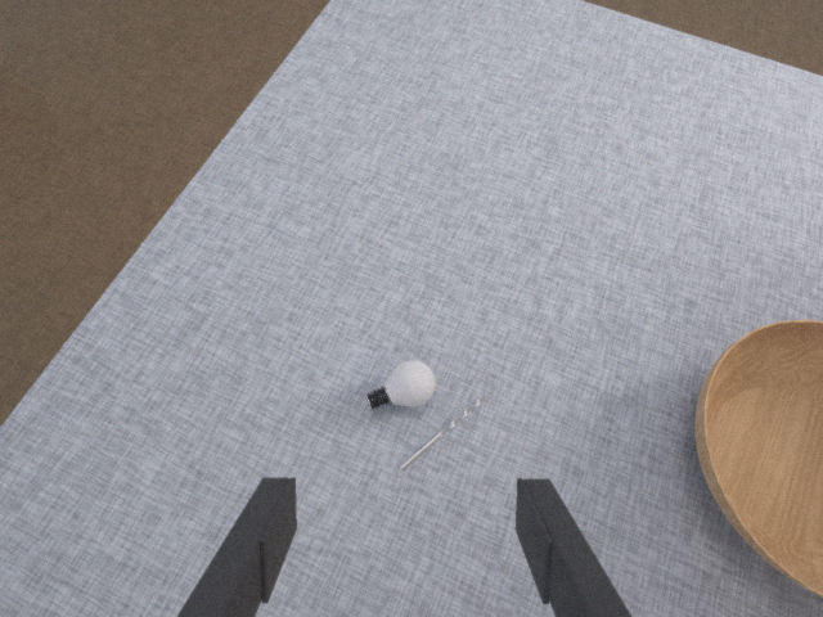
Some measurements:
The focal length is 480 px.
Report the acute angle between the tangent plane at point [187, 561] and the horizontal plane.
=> 0°
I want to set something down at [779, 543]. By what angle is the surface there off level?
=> 41°
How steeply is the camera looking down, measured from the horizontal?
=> 67°
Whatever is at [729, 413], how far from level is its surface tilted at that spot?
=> 0°
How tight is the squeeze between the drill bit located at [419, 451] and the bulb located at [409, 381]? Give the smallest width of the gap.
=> 1.8 cm
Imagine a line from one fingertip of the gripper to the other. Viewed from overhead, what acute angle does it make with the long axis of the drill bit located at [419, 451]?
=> 40°
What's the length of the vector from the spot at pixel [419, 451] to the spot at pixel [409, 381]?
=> 4.1 cm
